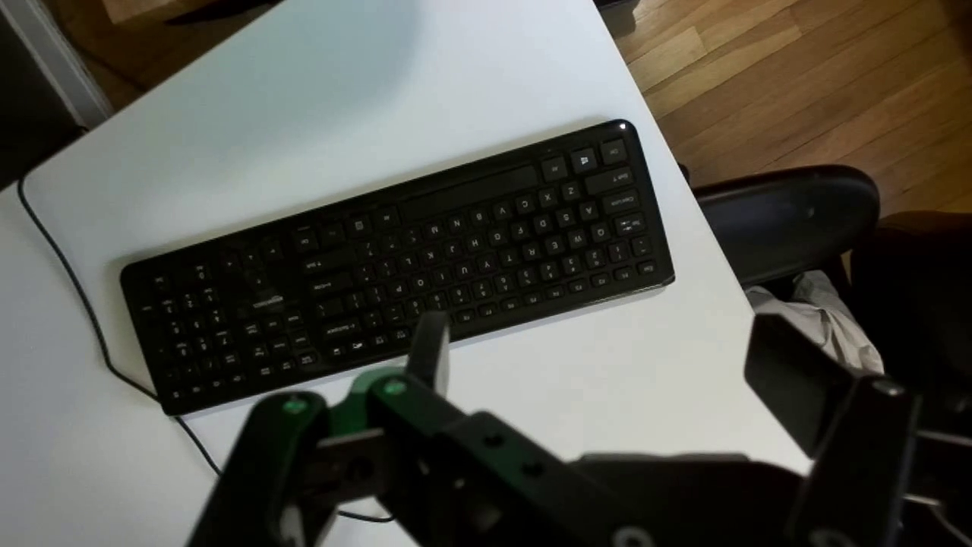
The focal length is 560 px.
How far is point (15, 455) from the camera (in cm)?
53.6
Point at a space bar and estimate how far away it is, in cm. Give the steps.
Position in the image: (518, 179)
Opposite edges: (401, 213), (536, 174)
Size in pixels = sqrt((536 - 401)**2 + (213 - 174)**2) = 141 px
Physical size ~ 11.4 cm
Distance = focal length * physical size / size in pixels = 560 * 11.4 / 141 = 45.3 cm
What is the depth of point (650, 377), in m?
0.485
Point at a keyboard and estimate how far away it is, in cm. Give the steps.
Position in the image: (514, 238)
Opposite edges: (138, 338), (654, 198)
Size in pixels = sqrt((654 - 138)**2 + (338 - 198)**2) = 535 px
Physical size ~ 45.4 cm
Distance = focal length * physical size / size in pixels = 560 * 45.4 / 535 = 47.5 cm
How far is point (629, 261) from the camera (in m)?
0.447
